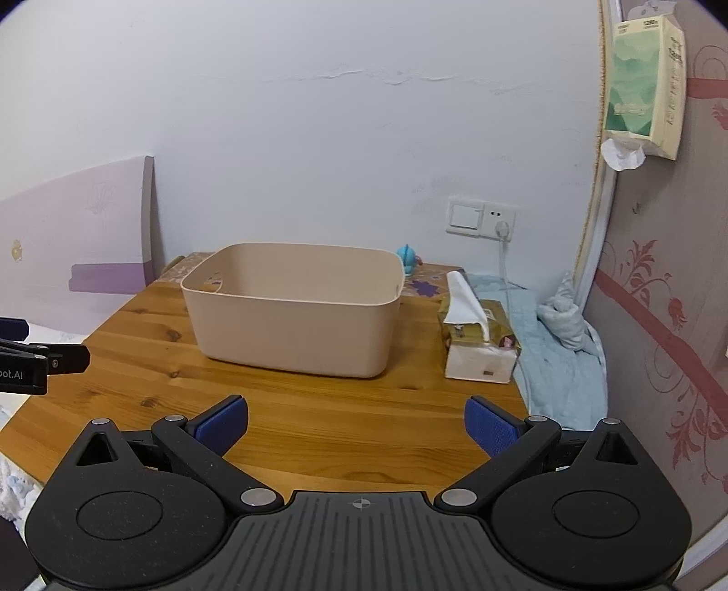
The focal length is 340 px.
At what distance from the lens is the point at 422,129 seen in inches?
26.85

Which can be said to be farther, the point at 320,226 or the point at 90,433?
the point at 320,226

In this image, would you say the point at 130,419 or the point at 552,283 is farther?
the point at 552,283

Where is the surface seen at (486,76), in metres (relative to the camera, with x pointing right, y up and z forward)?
(0.287, 0.566, 0.597)

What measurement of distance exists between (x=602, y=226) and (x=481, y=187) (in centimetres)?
34.8

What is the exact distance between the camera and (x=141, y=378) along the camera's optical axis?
0.408 m

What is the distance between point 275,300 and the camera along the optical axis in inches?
14.66

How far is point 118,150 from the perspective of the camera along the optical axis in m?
0.704

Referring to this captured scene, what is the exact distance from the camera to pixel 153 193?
0.776 meters

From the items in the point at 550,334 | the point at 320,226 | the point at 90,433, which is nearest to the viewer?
the point at 90,433

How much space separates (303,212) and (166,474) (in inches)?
31.79

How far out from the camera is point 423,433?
369 mm

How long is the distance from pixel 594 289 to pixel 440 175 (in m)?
0.510

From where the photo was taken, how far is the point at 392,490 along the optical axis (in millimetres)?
298

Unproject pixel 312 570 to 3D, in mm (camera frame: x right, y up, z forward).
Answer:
(-7, -37, 40)

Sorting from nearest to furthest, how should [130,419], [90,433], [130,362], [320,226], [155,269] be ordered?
[90,433]
[130,419]
[130,362]
[320,226]
[155,269]

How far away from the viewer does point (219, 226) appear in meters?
0.825

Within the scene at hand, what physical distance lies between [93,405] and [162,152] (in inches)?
27.67

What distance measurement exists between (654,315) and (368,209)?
0.705 m

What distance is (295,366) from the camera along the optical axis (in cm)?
42.9

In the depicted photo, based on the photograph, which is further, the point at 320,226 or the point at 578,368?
the point at 320,226

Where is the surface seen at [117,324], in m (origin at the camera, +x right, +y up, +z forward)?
(-0.468, -0.008, 0.524)

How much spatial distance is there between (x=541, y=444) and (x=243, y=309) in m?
0.365
